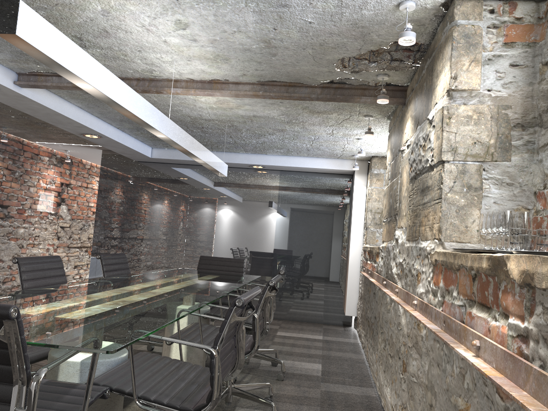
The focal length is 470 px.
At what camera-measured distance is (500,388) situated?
1.01 metres

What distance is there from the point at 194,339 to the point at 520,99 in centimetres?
203

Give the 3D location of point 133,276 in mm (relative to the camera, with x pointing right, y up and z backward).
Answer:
(-1034, -522, -3493)

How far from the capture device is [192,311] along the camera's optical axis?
84.8 inches

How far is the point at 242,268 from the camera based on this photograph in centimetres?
481

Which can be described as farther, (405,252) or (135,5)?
(405,252)

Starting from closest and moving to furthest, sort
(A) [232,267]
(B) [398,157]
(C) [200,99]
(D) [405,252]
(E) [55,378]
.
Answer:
(E) [55,378], (D) [405,252], (B) [398,157], (C) [200,99], (A) [232,267]

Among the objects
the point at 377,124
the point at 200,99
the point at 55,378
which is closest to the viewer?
the point at 55,378

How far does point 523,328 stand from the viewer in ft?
3.44

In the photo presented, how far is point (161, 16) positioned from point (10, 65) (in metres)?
1.62

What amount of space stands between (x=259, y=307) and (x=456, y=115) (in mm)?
1423

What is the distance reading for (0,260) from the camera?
485 cm

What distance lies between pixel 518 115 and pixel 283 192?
4605mm

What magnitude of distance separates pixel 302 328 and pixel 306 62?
3.80 meters

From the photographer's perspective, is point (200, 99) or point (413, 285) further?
point (200, 99)

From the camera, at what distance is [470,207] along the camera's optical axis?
1964 mm

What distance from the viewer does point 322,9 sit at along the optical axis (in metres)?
2.23

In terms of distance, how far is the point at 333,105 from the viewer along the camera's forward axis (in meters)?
3.75

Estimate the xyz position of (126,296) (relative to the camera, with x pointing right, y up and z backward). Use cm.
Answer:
(-76, -47, -243)

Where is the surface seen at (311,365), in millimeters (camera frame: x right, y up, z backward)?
(326, -1386, -4104)

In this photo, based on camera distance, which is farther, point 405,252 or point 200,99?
point 200,99

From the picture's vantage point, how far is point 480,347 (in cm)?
127

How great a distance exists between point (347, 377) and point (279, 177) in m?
3.26
